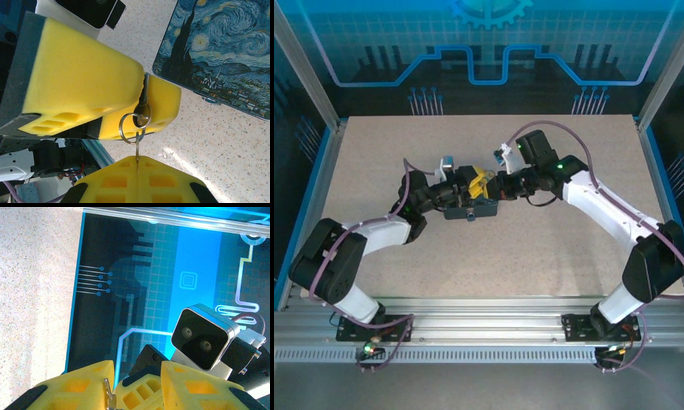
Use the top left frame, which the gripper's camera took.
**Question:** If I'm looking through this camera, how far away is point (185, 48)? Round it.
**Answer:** Around 9 in.

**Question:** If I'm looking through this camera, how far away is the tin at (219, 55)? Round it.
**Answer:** Around 8 in.

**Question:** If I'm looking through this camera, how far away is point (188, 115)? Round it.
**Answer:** Around 12 in.

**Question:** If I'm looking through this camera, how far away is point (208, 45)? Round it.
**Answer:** Around 8 in.

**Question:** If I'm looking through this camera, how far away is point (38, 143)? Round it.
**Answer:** Around 16 in.

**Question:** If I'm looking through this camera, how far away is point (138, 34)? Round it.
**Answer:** Around 15 in.

